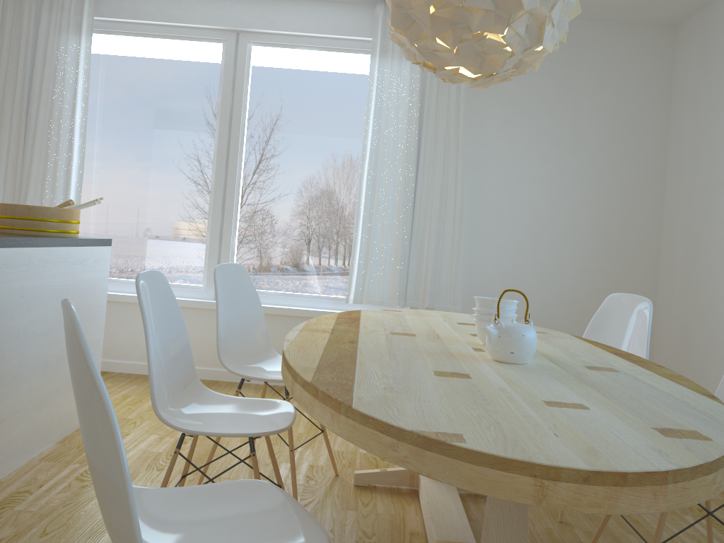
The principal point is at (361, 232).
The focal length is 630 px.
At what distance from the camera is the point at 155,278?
2.00 meters

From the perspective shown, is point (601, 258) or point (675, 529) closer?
point (675, 529)

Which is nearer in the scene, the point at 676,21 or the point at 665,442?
the point at 665,442

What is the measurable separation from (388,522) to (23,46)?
3.94m

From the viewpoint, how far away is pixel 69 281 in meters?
2.90

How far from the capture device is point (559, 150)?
4.35m

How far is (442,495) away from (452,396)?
4.11 feet

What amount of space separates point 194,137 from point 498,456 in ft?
12.8

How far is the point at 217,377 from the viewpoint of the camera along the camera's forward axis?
434cm

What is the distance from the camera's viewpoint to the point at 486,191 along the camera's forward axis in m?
4.35

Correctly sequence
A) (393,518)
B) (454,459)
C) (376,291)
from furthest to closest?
(376,291) → (393,518) → (454,459)

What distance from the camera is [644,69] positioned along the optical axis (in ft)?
14.3

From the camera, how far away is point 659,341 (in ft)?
13.9

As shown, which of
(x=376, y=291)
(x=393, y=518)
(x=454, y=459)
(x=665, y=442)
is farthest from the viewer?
(x=376, y=291)

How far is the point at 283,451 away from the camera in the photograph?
3.03 metres

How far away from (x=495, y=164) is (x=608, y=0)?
4.09 ft

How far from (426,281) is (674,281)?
162 cm

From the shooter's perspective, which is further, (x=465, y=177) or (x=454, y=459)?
(x=465, y=177)

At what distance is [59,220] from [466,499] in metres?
2.25

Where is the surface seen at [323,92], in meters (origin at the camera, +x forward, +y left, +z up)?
(4.46, 0.27, 0.99)

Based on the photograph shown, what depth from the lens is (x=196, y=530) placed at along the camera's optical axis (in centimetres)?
124

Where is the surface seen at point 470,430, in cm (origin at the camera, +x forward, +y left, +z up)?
(110, -19, -35)

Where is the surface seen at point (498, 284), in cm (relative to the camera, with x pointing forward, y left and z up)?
(434, -94, -36)
